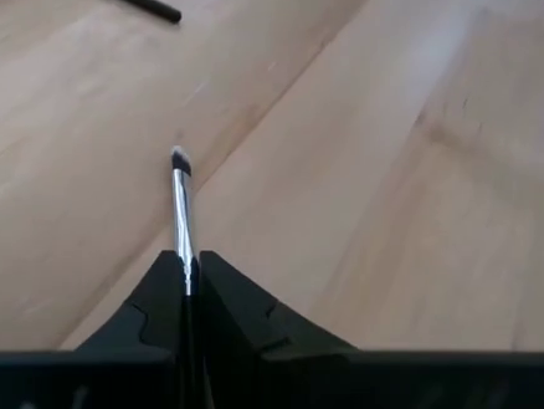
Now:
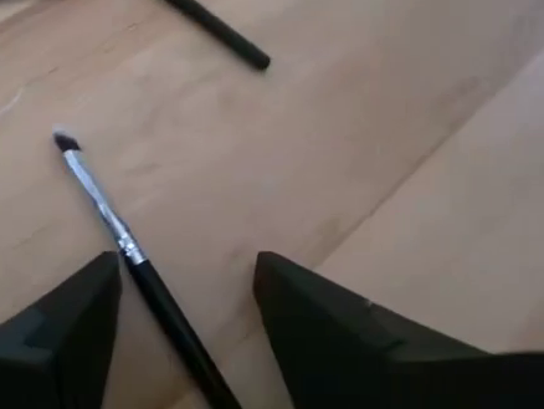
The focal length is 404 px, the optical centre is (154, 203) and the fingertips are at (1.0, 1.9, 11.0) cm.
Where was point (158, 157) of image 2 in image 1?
[102, 84]
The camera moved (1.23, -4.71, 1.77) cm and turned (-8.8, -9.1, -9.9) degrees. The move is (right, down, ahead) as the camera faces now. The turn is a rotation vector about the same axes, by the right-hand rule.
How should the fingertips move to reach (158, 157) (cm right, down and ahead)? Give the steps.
Match in image 1: (102, 84)
Lens distortion: small
Corrected for the turn = (102, 84) rotated by (8.8, 9.1, 9.9) degrees = (193, 12)
Parallax in y = 12 − 157 = -145 px
Pixels from centre = 12 − 203 = -191 px
Depth = (focal length × move down − pixels from centre × move ahead) ÷ parallax = (404 × (-4.71) − (-191) × 1.77) ÷ (-145) = (-1902.84 − (-338.07)) ÷ (-145) = -1564.77 ÷ (-145) = 10.8 cm
Right of the camera = (x − centre x) × depth ÷ focal length = (158 − 154) × 10.8 ÷ 404 = 0.1 cm
Down from the camera = (y − centre y) × depth ÷ focal length = (157 − 203) × 10.8 ÷ 404 = -1.2 cm
Offset = (right, down, depth) − fingertips = (0.1, -1.2, 10.8) − (1.0, 1.9, 11.0) = (-0.9, -3.1, -0.2) cm
Between the fingers? no
